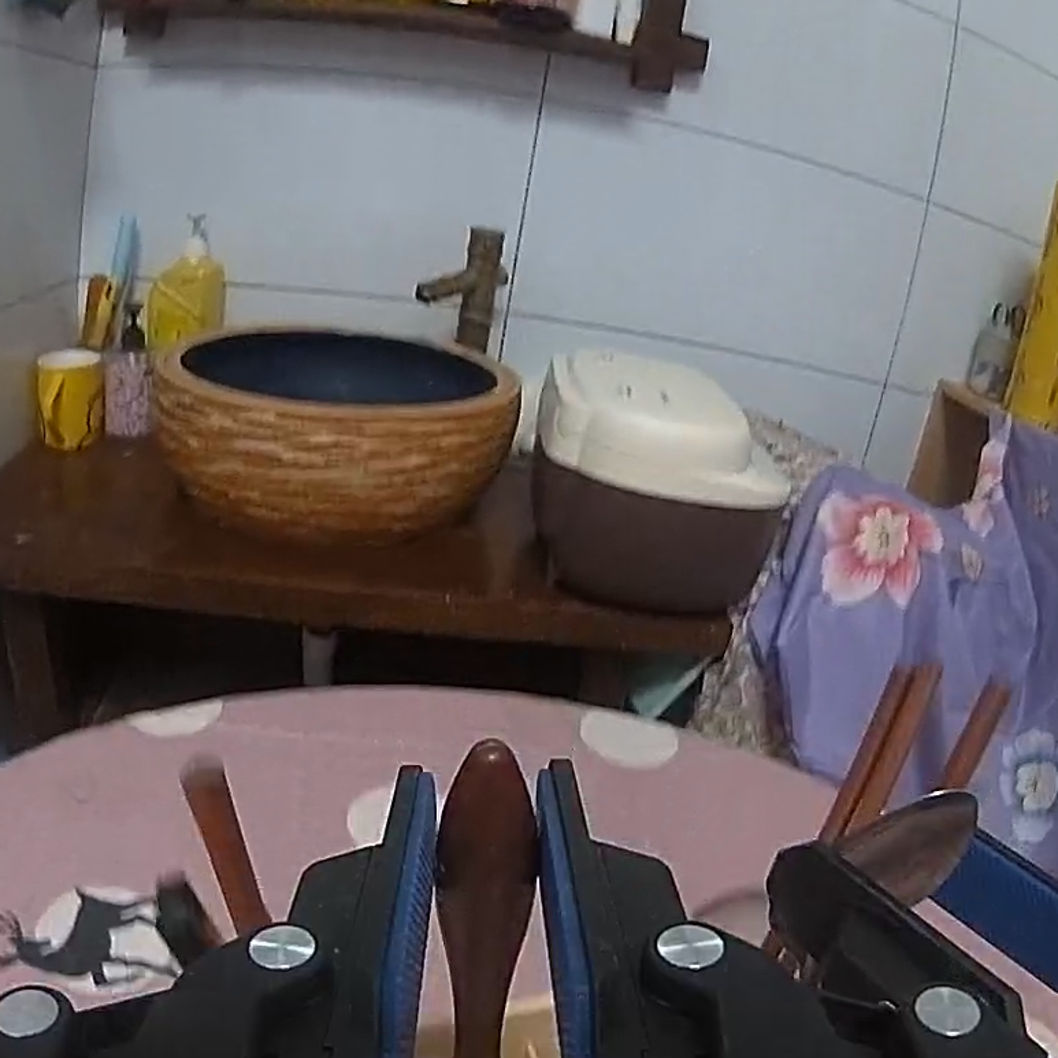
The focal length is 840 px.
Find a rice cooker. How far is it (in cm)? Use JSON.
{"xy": [650, 478], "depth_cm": 67.1}
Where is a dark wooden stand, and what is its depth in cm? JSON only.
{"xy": [322, 574], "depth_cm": 73.3}
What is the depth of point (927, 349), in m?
1.14
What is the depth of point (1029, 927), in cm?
12.5
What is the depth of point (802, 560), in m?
0.79
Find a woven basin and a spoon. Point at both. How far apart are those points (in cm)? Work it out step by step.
Woven basin: at (336, 437), depth ≈ 69.1 cm
Spoon: at (486, 888), depth ≈ 11.4 cm
Gap in the image plane ≈ 20.4 cm
Depth gap = 69.1 - 11.4 = 57.7 cm
Straight-line distance = √(gap in the image plane² + depth gap²) = √(20.4² + 57.7²) = 61.2 cm
